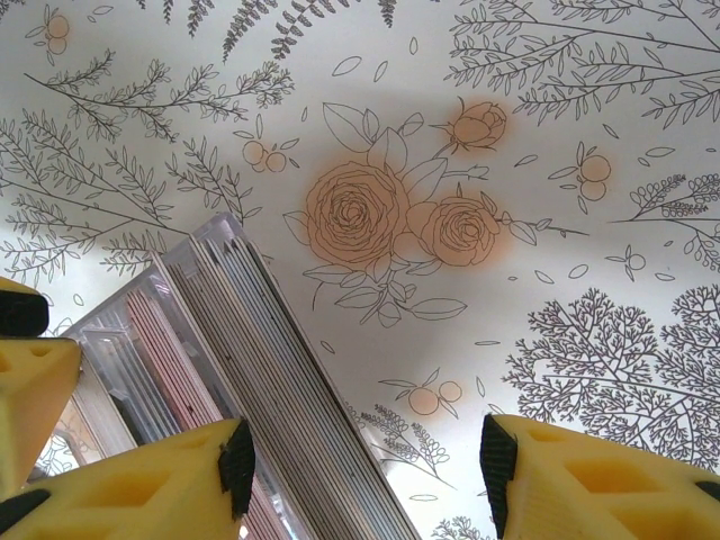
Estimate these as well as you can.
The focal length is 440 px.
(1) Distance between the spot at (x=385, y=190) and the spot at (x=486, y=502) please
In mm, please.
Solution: 127 mm
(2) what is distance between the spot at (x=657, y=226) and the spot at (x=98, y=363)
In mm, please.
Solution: 193 mm
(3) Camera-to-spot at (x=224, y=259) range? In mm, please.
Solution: 97 mm
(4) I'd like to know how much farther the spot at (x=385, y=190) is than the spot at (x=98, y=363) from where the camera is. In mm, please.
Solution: 37 mm
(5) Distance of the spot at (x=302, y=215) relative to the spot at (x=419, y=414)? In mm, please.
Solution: 91 mm
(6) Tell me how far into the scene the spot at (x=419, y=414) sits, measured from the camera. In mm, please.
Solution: 171 mm
